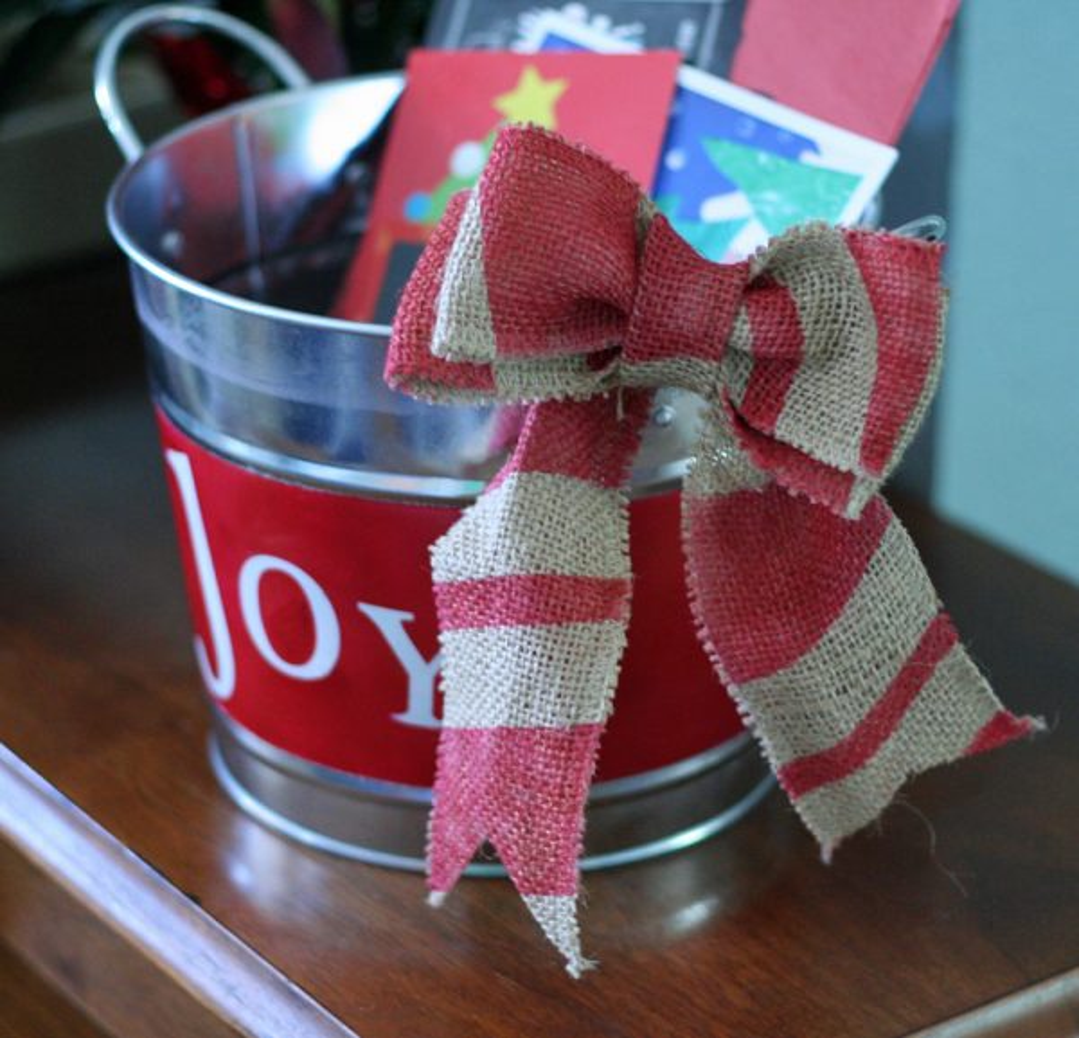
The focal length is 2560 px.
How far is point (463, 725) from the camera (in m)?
0.716
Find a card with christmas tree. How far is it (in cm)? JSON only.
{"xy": [740, 155], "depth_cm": 85.2}
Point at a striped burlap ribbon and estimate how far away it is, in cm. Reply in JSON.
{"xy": [747, 508], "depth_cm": 71.4}
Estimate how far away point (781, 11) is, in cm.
86.8
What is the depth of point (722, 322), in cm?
68.0
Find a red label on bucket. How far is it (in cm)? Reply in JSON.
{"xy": [374, 621], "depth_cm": 76.5}
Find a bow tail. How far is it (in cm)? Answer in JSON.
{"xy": [531, 653], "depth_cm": 69.6}
